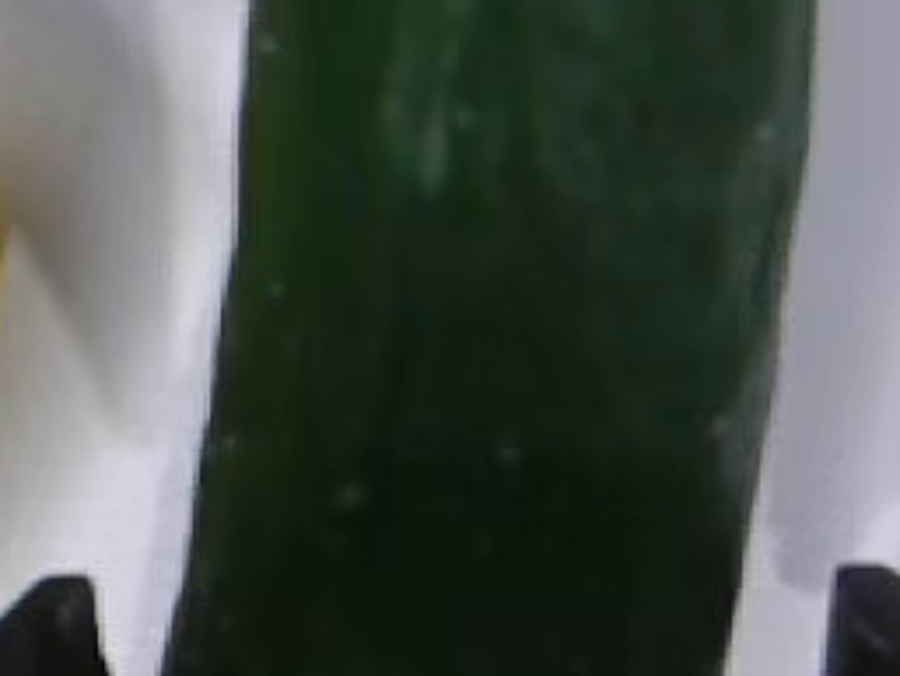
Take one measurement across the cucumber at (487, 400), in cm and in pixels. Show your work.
Physical size ≈ 3.4 cm
Edge pixels: (218, 358), (761, 444)
Apparent size = √((761 − 218)² + (444 − 358)²) = 550 px
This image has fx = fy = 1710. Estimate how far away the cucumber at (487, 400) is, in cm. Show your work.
Distance = focal length × physical size ÷ apparent size = 1710 × 3.4 ÷ 550 = 10.6 cm
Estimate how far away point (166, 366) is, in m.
0.15
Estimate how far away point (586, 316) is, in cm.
9.8
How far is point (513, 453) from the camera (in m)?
0.10
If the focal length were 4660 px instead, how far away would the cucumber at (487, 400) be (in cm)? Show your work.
Distance = focal length × physical size ÷ apparent size = 4660 × 3.4 ÷ 550 = 28.8 cm
